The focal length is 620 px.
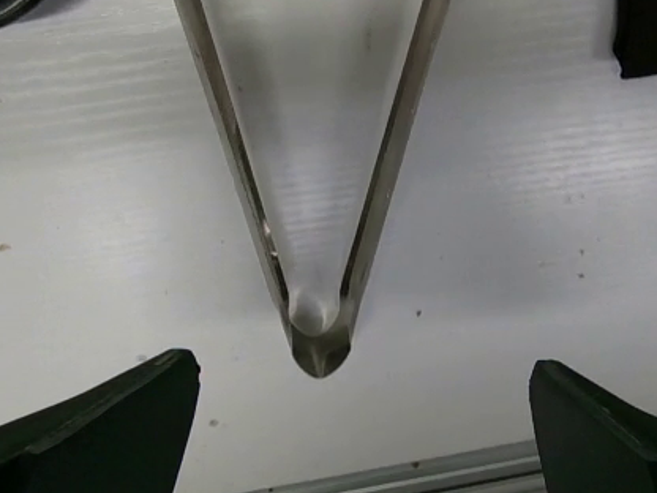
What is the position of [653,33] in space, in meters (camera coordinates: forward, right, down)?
(0.183, 0.097, -0.064)

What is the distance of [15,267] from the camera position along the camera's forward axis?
0.726ft

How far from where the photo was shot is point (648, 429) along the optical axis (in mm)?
90

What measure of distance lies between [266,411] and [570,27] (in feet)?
0.599

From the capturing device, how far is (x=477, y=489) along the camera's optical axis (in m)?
0.287

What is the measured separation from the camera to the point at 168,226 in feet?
0.710

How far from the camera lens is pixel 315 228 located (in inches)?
8.62

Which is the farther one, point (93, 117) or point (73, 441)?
point (93, 117)

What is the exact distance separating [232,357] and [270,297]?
0.104ft

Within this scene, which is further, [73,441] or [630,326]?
[630,326]

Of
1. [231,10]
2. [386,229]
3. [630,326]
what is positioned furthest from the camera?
[630,326]

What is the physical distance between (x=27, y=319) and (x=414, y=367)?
14.6cm

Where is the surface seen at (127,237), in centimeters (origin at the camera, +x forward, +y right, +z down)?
(21.8, -6.8, -0.3)

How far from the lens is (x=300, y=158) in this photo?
0.207 m

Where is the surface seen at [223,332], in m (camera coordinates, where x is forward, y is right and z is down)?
(0.238, -0.039, 0.033)

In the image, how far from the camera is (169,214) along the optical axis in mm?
214

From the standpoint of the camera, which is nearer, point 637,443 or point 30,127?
point 637,443

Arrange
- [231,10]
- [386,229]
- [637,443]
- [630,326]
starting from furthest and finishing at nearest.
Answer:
1. [630,326]
2. [386,229]
3. [231,10]
4. [637,443]

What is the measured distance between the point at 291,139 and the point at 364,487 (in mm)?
169

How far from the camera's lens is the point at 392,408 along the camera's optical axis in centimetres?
26.1

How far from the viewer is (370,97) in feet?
0.650

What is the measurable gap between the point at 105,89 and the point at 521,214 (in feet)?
0.465

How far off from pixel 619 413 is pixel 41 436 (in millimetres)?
92
